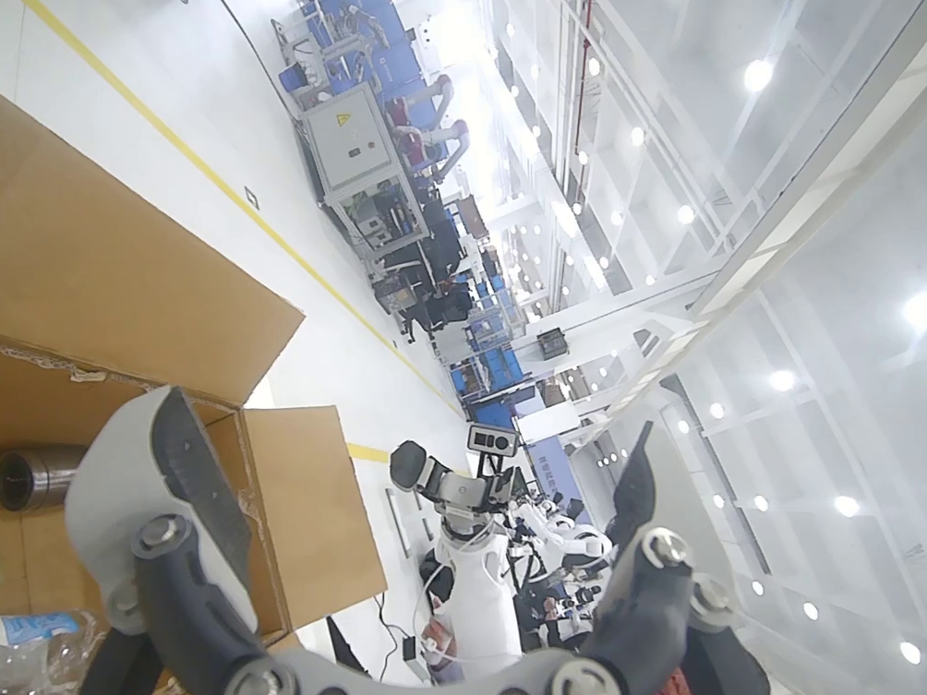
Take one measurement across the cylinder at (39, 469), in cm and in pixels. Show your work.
Actual size ≈ 5.1 cm
Opposite edges: (38, 447), (43, 508)
Apparent size = √((43 − 38)² + (508 − 447)²) = 61 px
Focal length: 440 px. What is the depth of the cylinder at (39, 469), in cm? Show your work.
Depth = focal length × actual size / apparent size = 440 × 5.1 / 61 = 36.8 cm
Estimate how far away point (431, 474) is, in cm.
53.7
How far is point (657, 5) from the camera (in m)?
5.215
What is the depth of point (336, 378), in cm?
302.1
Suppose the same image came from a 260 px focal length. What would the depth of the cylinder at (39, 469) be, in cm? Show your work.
Depth = focal length × actual size / apparent size = 260 × 5.1 / 61 = 21.7 cm
